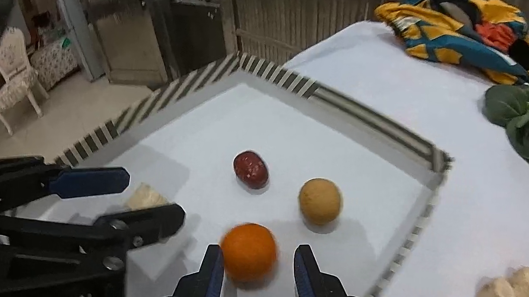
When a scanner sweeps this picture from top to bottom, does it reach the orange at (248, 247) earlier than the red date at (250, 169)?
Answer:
no
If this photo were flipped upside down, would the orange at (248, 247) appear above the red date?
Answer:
yes
